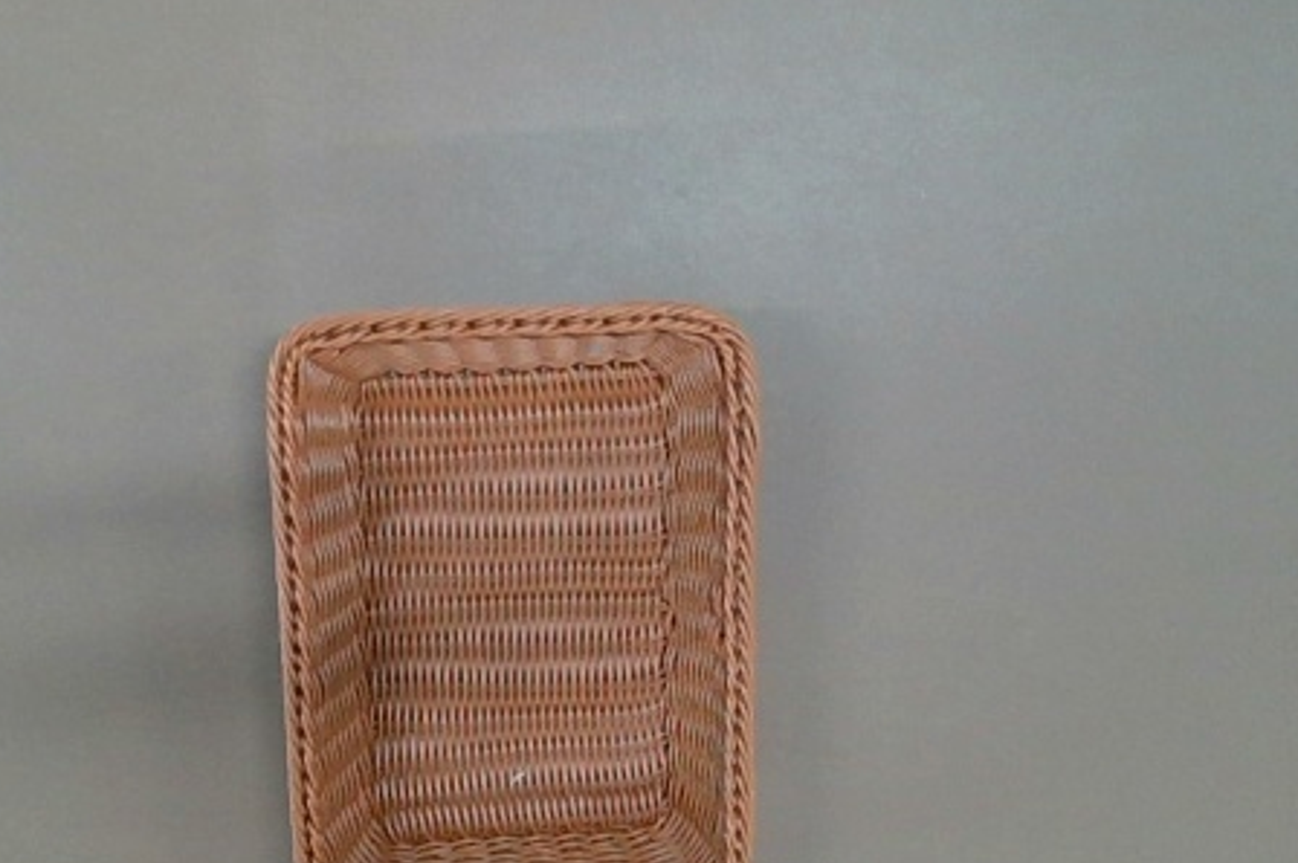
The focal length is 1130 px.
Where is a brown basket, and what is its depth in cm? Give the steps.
Pixel: (514, 490)
Edges: (286, 630), (752, 619)
Size in the image = sqrt((752 - 286)**2 + (630 - 619)**2) = 466 px
True size ~ 23.8 cm
Depth = focal length * true size / size in the image = 1130 * 23.8 / 466 = 57.7 cm
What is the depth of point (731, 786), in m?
0.583
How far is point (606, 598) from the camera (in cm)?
62.6
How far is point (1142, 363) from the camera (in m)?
0.602
